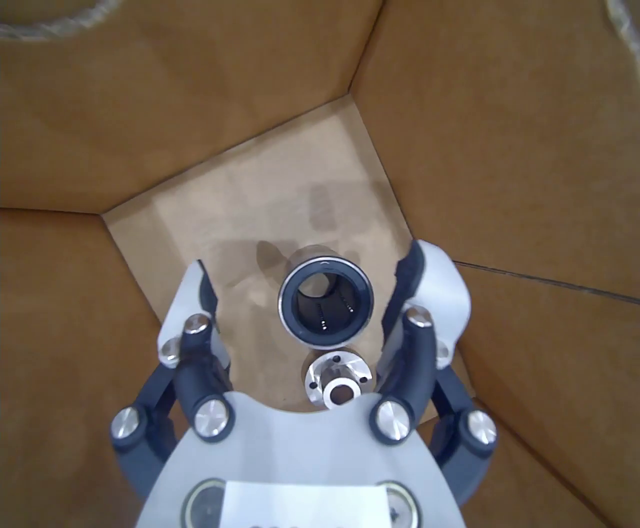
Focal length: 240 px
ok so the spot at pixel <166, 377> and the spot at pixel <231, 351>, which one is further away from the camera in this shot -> Farther: the spot at pixel <231, 351>
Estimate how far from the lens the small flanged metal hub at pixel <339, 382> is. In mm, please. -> Approximately 176 millimetres.
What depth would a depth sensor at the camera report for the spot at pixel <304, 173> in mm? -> Maybe 177 millimetres.
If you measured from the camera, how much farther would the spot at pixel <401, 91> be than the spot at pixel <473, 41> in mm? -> Estimated 48 millimetres.
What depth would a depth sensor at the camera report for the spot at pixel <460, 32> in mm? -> Close to 78 millimetres.
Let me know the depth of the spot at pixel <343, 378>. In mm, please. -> Close to 177 millimetres.
